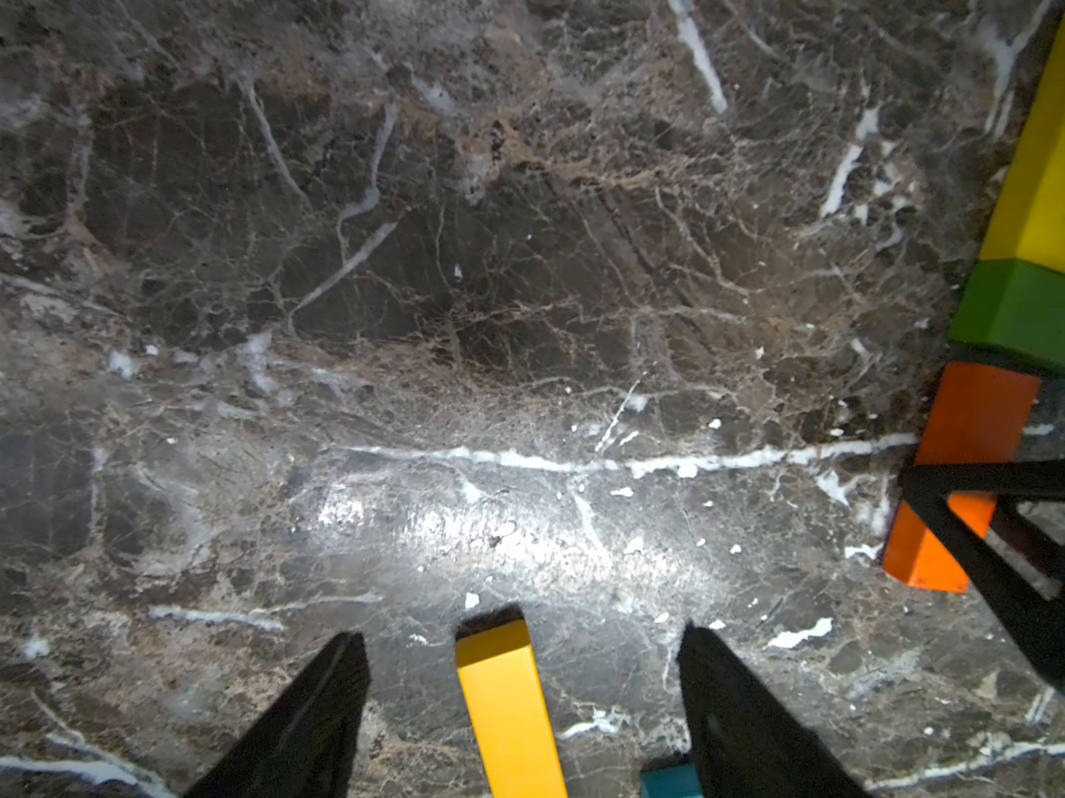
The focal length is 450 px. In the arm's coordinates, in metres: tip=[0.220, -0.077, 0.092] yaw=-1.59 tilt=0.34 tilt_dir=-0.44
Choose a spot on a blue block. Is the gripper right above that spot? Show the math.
Blue block: pixel (669, 781)
Spot straight below the gripper: (487, 497)
Offset right in the image ~ 0.079 m
Offset up in the image ~ -0.127 m
Image right, in the arm's axes = (cos(yaw), sin(yaw)) = (cos(-1.59), sin(-1.59)) = (-0.019, -1.000)
Image up, in the arm's axes = (-sin(yaw), cos(yaw)) = (1.000, -0.019)
Move = offset right * image right + offset up * image up = 0.079 * (-0.019, -1.000) + (-0.127) * (1.000, -0.019) = (-0.129, -0.077) m
New position = tip + move = (0.220, -0.077) + (-0.129, -0.077) = (0.091, -0.154) m
Distance to move = sqrt((-0.129)**2 + (-0.077)**2) = 0.150 m
Lined up (within 0.02 m)? 0.150 >= 0.02, so no
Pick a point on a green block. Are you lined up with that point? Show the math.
Green block: pixel (1028, 312)
Spot straight below the gripper: (487, 497)
Offset right in the image ~ 0.205 m
Offset up in the image ~ 0.065 m
Image right, in the arm's axes = (cos(yaw), sin(yaw)) = (cos(-1.59), sin(-1.59)) = (-0.019, -1.000)
Image up, in the arm's axes = (-sin(yaw), cos(yaw)) = (1.000, -0.019)
Move = offset right * image right + offset up * image up = 0.205 * (-0.019, -1.000) + 0.065 * (1.000, -0.019) = (0.061, -0.206) m
New position = tip + move = (0.220, -0.077) + (0.061, -0.206) = (0.281, -0.283) m
Distance to move = sqrt(0.061**2 + (-0.206)**2) = 0.215 m
Lined up (within 0.02 m)? 0.215 >= 0.02, so no
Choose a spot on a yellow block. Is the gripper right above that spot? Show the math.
Yellow block: pixel (494, 654)
Spot straight below the gripper: (487, 497)
Offset right in the image ~ 0.001 m
Offset up in the image ~ -0.053 m
Image right, in the arm's axes = (cos(yaw), sin(yaw)) = (cos(-1.59), sin(-1.59)) = (-0.019, -1.000)
Image up, in the arm's axes = (-sin(yaw), cos(yaw)) = (1.000, -0.019)
Move = offset right * image right + offset up * image up = 0.001 * (-0.019, -1.000) + (-0.053) * (1.000, -0.019) = (-0.053, 0.000) m
New position = tip + move = (0.220, -0.077) + (-0.053, 0.000) = (0.167, -0.077) m
Distance to move = sqrt((-0.053)**2 + 0.000**2) = 0.053 m
Lined up (within 0.02 m)? 0.053 >= 0.02, so no
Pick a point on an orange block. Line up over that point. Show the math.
Orange block: pixel (983, 402)
Spot straight below the gripper: (487, 497)
Offset right in the image ~ 0.193 m
Offset up in the image ~ 0.033 m
Image right, in the arm's axes = (cos(yaw), sin(yaw)) = (cos(-1.59), sin(-1.59)) = (-0.019, -1.000)
Image up, in the arm's axes = (-sin(yaw), cos(yaw)) = (1.000, -0.019)
Move = offset right * image right + offset up * image up = 0.193 * (-0.019, -1.000) + 0.033 * (1.000, -0.019) = (0.029, -0.194) m
New position = tip + move = (0.220, -0.077) + (0.029, -0.194) = (0.249, -0.271) m
Distance to move = sqrt(0.029**2 + (-0.194)**2) = 0.196 m
Lined up before moving (within 0.02 m)? 0.196 >= 0.02, so no
